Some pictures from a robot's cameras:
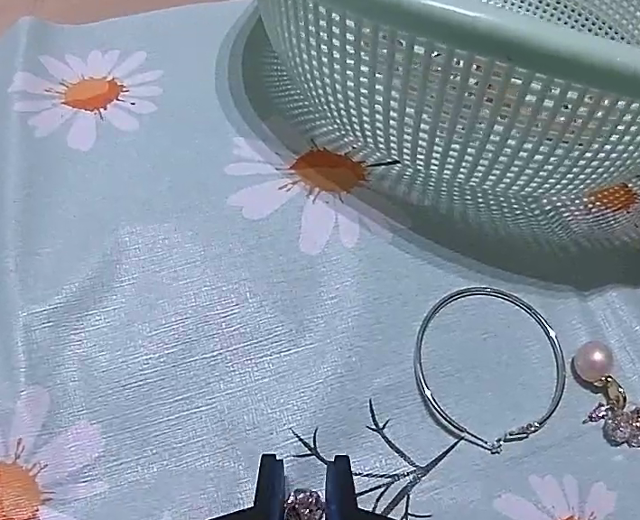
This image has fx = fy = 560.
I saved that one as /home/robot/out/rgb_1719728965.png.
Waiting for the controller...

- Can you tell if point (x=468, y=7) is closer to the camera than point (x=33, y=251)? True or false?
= True.
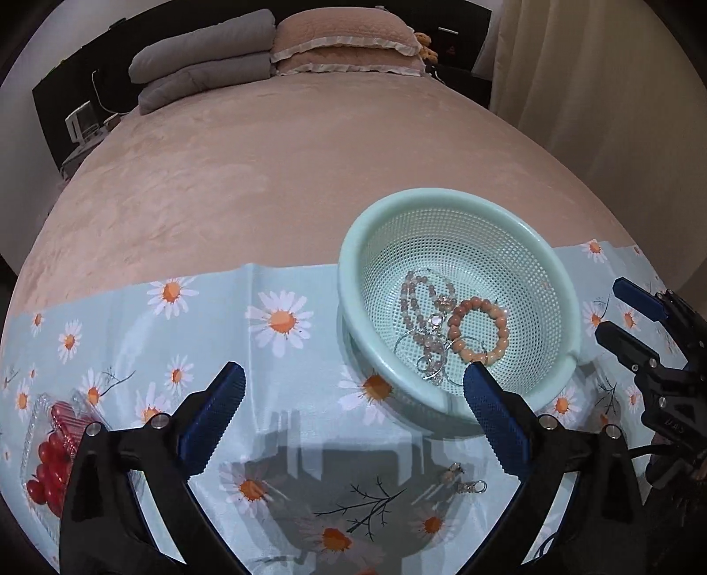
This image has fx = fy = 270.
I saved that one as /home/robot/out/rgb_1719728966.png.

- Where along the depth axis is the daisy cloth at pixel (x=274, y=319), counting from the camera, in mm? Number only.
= 229
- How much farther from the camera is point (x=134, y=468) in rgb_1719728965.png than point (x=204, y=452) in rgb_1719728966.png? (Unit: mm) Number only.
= 51
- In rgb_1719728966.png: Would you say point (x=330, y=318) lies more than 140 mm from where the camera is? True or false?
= True.
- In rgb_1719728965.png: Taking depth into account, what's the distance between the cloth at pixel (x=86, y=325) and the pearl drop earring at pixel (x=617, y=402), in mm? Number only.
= 147
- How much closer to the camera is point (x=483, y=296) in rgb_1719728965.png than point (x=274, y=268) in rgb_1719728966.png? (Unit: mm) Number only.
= 105
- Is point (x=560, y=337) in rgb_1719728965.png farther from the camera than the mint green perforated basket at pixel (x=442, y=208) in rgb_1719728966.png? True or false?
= False.
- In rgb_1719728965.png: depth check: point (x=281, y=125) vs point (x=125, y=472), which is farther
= point (x=281, y=125)
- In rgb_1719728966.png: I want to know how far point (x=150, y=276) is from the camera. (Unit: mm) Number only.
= 248
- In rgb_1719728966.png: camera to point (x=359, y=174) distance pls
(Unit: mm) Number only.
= 370
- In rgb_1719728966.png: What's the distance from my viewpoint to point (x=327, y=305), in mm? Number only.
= 243
